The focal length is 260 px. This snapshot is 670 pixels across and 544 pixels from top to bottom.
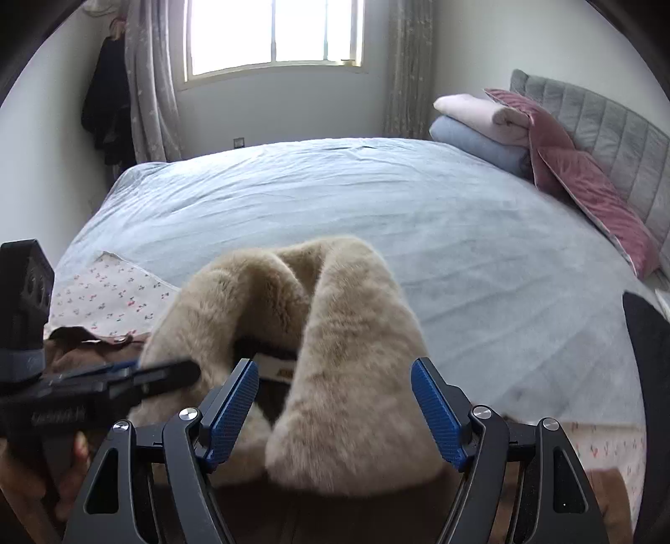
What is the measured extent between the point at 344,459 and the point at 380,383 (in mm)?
49

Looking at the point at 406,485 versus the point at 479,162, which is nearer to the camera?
the point at 406,485

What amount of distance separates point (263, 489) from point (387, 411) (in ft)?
0.338

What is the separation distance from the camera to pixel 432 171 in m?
0.684

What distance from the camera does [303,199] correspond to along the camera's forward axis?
0.498 metres

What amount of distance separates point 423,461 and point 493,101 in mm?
1372

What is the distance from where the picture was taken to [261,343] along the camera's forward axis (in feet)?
0.707

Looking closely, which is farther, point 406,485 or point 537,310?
point 537,310

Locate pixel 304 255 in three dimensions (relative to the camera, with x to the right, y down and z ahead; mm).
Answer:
(-26, -31, 227)

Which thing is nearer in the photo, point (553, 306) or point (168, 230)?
point (553, 306)

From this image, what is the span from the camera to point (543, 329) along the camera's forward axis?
259 mm

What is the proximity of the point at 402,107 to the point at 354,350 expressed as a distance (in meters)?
2.302

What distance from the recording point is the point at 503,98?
2.417 ft

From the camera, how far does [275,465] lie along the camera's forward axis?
0.118 metres

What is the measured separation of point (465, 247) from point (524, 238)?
0.629ft

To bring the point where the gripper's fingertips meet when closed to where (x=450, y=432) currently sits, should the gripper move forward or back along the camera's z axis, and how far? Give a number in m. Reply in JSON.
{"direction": "back", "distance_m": 0.062}

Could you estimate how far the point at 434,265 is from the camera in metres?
0.352

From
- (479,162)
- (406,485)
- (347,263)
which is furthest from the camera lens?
(479,162)

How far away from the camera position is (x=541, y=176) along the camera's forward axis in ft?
2.333

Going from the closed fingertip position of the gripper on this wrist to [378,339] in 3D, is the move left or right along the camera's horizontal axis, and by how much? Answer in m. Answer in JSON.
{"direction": "right", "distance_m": 0.027}

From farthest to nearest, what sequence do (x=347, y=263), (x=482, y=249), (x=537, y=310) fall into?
(x=482, y=249) → (x=537, y=310) → (x=347, y=263)

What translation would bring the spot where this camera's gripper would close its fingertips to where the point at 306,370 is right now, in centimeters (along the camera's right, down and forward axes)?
(-1.8, 1.2, 2.0)

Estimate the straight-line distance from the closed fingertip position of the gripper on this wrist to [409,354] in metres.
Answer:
0.052

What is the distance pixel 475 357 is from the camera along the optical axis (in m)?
0.239

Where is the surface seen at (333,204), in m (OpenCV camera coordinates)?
(-0.002, -0.167, 0.485)

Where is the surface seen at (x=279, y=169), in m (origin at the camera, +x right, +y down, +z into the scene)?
(-0.149, -0.332, 0.649)

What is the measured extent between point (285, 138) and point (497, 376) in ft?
6.908
